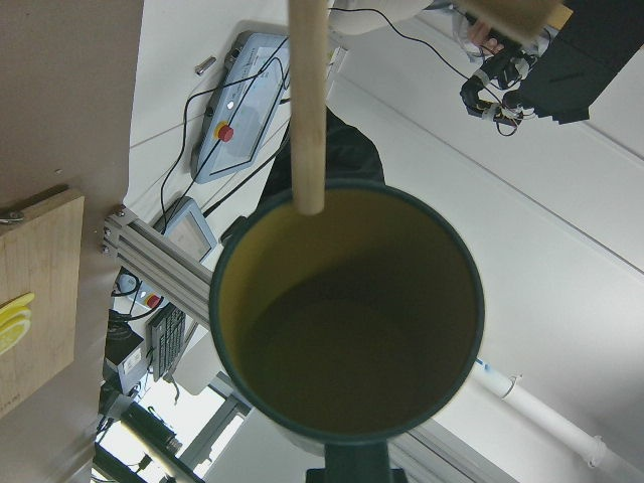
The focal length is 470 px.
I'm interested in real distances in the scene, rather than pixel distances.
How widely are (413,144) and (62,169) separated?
2.171 metres

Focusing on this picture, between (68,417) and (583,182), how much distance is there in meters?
2.204

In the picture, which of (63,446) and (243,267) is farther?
(63,446)

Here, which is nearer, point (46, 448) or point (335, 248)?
point (335, 248)

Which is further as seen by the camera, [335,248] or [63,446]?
[63,446]

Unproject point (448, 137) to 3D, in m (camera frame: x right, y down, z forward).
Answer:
(0.628, -0.535, 2.340)

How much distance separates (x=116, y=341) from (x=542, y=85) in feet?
3.305

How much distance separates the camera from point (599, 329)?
247.9 cm

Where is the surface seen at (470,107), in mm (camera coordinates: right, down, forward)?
(320, -297, 1012)

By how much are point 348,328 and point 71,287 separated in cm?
46.6

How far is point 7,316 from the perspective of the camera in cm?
45.6

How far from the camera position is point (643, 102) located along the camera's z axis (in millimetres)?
1909

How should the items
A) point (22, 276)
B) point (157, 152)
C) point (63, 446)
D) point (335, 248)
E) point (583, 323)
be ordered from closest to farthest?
1. point (335, 248)
2. point (22, 276)
3. point (157, 152)
4. point (63, 446)
5. point (583, 323)

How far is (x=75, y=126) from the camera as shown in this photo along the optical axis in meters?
0.418

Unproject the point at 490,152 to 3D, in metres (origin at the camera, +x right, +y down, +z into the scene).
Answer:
(0.819, -0.448, 2.281)

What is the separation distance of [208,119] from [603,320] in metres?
2.411

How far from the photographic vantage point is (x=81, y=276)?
0.568 meters

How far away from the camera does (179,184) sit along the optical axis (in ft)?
2.928

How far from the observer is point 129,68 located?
43.2cm

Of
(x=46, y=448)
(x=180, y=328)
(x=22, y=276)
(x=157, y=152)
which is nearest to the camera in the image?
(x=22, y=276)

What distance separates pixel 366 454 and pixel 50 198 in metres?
0.427

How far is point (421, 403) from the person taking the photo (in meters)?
0.158

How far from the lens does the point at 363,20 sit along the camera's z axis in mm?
1088
